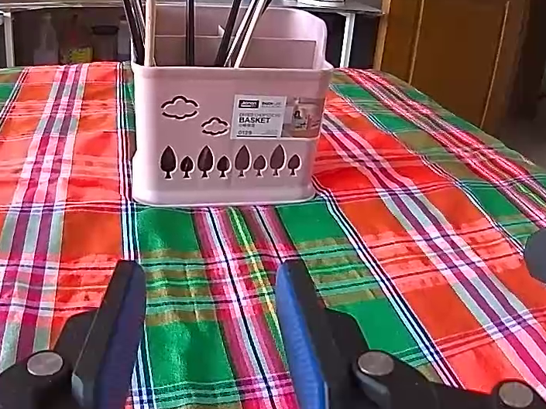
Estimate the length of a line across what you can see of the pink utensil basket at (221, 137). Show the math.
Physical size ≈ 13.9 cm
Opposite edges: (135, 105), (323, 109)
Size in the image = √((323 − 135)² + (109 − 105)²) = 188 px
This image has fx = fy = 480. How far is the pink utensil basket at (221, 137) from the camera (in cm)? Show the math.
Depth = focal length × physical size ÷ size in the image = 480 × 13.9 ÷ 188 = 35.5 cm
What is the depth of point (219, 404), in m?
0.205
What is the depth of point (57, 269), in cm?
28.4
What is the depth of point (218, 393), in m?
0.211
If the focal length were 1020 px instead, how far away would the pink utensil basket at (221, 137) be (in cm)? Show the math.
Depth = focal length × physical size ÷ size in the image = 1020 × 13.9 ÷ 188 = 75.4 cm
